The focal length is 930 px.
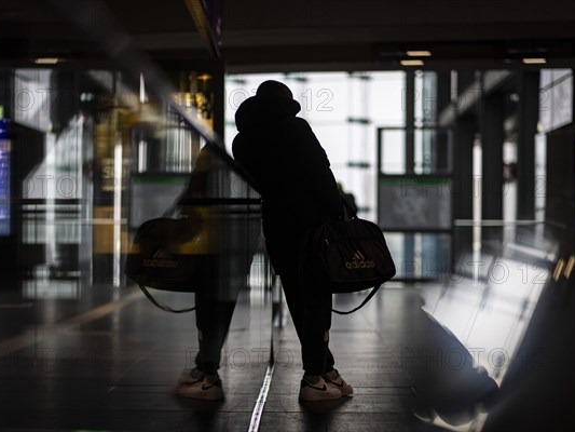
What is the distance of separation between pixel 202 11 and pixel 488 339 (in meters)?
3.28

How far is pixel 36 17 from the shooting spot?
1338 mm

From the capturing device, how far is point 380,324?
8.08 metres

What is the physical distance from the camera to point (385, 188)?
14.2m

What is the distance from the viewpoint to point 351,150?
26.3m

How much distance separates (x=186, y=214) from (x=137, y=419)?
640 millimetres

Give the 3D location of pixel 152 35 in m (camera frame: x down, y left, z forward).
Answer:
(-1.99, 1.48, 10.19)

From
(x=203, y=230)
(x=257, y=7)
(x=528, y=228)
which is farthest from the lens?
(x=528, y=228)

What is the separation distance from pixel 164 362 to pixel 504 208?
72.4 ft

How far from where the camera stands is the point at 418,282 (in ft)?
47.7

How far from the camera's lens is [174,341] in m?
2.43

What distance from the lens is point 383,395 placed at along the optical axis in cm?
439

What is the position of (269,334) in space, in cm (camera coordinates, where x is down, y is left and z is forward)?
(70, 11, 548)

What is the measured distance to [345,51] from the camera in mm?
11692

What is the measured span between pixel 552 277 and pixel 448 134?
5742 millimetres

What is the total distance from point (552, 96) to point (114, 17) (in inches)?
472

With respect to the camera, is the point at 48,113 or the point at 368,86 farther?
the point at 368,86

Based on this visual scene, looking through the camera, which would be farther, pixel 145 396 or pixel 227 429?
pixel 227 429

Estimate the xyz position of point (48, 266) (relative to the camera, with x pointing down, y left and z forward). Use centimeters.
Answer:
(7, 36, 139)

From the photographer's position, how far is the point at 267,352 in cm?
508

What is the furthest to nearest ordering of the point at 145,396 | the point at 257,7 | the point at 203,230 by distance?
the point at 257,7 → the point at 203,230 → the point at 145,396

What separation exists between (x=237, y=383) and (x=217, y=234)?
0.72 m

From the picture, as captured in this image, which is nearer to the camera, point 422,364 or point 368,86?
point 422,364
